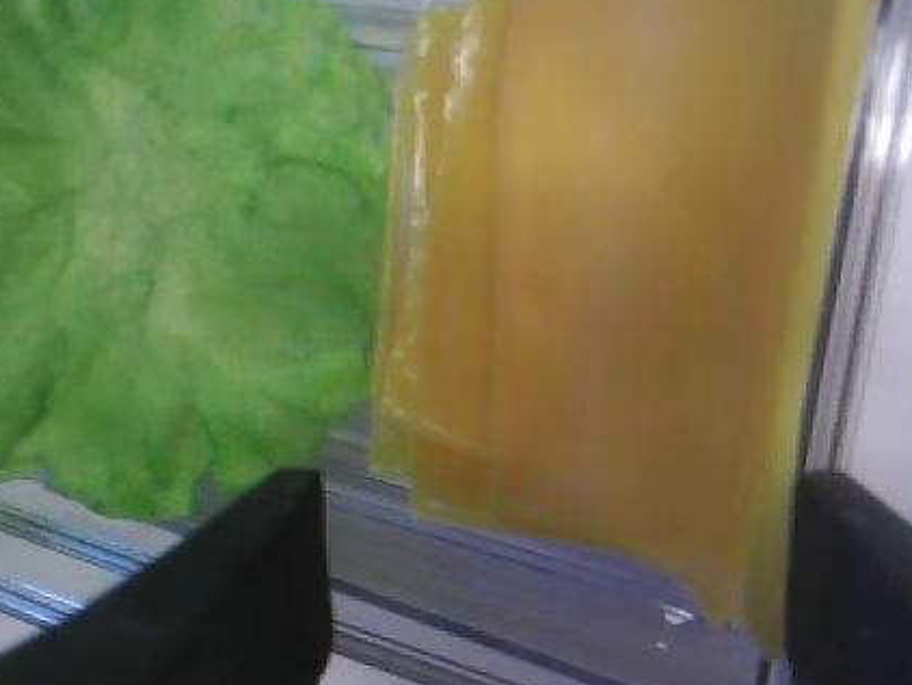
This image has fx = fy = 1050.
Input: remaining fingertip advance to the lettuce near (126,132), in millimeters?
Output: 108 millimeters
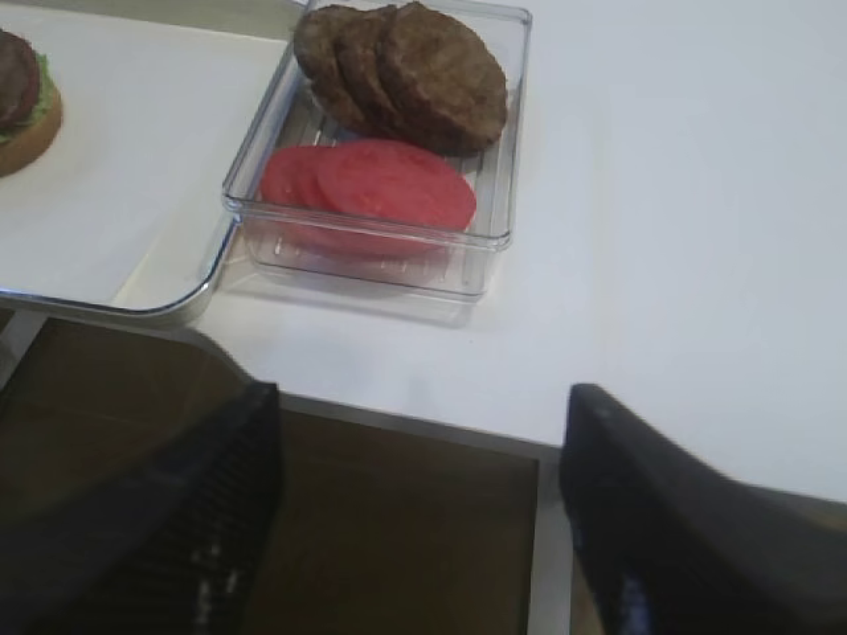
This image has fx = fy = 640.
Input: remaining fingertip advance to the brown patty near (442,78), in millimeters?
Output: 280 millimeters
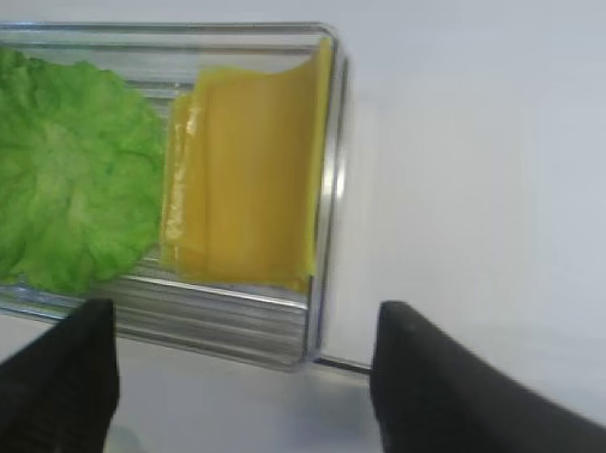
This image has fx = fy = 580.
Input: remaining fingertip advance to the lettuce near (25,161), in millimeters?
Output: 192 millimeters
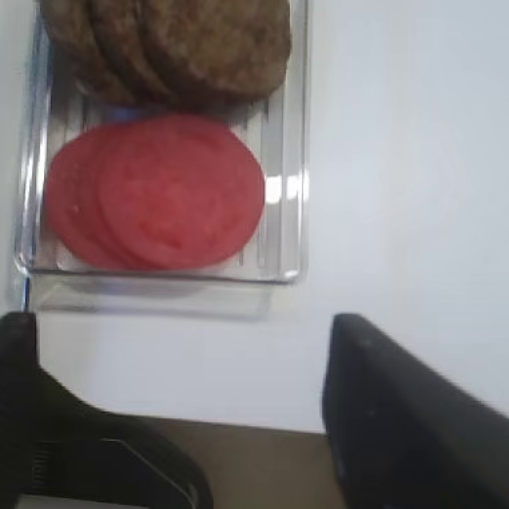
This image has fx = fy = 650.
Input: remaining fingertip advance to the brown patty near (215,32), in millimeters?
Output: 230 millimeters
